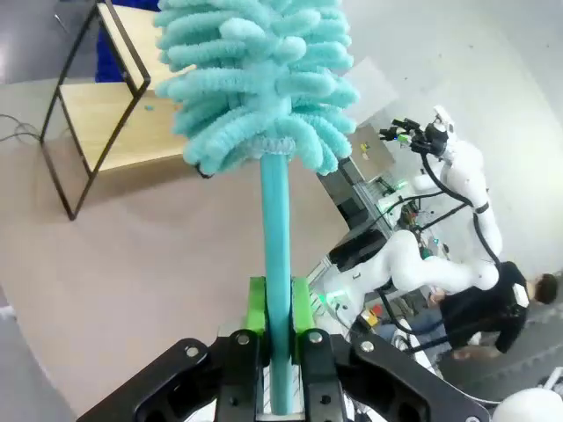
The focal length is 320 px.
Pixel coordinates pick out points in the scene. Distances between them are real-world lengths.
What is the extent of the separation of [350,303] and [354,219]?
175.8 cm

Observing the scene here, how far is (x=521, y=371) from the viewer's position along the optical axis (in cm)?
220.9

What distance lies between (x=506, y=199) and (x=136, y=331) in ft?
12.346

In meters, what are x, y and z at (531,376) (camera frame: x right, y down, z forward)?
(2.341, 1.511, 2.053)

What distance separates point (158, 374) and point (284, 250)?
6.3 cm

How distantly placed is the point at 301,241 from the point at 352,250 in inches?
71.09

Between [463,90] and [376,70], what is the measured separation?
4.424 ft

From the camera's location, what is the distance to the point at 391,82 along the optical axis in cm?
328.7

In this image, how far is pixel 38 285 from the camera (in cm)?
42.1

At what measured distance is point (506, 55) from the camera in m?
2.530

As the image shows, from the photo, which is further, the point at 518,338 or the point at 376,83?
the point at 518,338

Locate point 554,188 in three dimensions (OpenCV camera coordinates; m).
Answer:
(3.073, -0.312, 2.661)

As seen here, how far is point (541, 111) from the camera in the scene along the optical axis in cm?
250.6

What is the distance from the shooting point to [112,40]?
1.107 ft

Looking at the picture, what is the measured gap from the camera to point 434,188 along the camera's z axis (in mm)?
1964

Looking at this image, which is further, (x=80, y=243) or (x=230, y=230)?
(x=230, y=230)

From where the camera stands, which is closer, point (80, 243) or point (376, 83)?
point (80, 243)

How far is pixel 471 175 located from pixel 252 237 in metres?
0.682

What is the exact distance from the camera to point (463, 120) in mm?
3019

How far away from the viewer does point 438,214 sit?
10.233ft

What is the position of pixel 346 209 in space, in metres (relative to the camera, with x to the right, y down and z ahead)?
(0.599, -0.061, 2.983)

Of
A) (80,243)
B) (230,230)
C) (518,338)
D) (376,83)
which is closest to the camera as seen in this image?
(80,243)

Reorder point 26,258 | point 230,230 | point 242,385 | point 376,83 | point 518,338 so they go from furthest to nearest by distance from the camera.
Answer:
point 518,338 > point 376,83 > point 230,230 > point 26,258 > point 242,385
